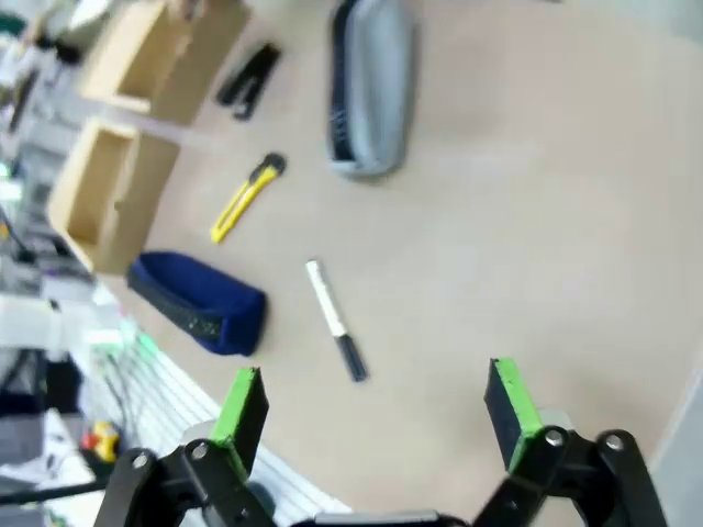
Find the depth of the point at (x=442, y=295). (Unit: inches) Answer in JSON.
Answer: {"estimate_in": 14}
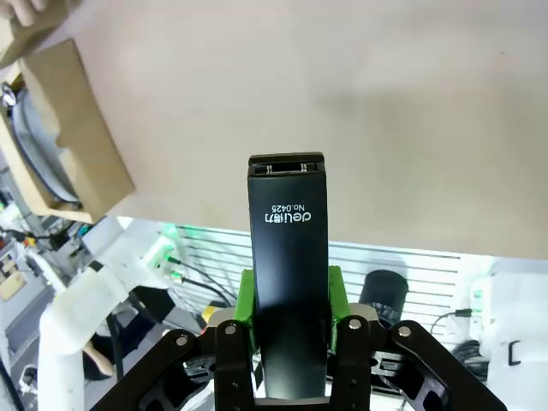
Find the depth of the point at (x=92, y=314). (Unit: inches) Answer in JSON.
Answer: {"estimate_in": 22}
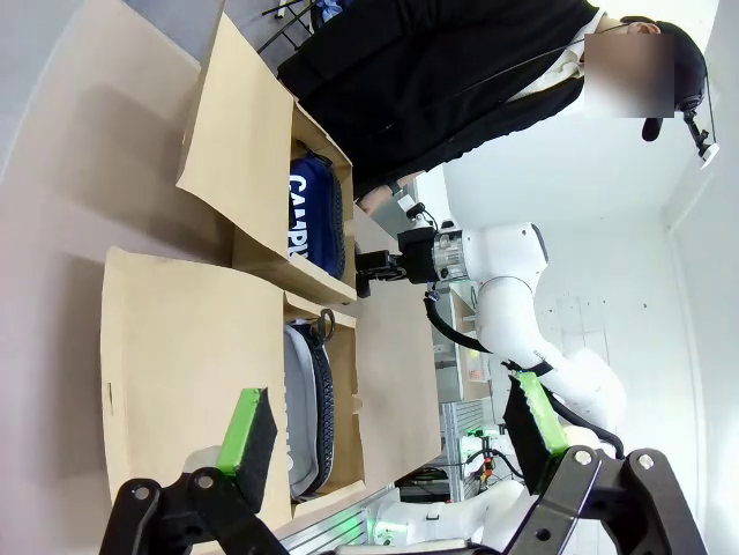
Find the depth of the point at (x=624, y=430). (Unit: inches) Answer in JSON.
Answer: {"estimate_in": 100}
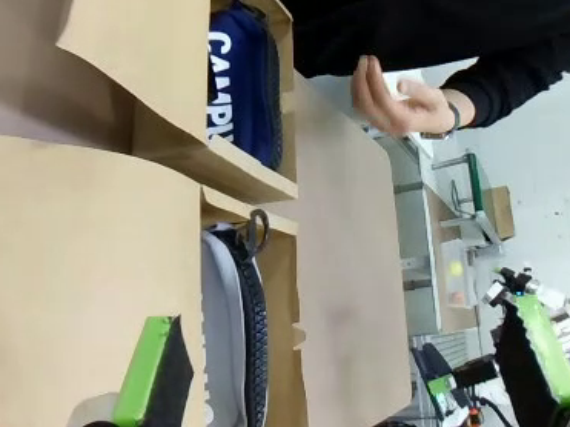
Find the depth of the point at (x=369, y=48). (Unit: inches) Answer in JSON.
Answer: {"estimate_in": 34}
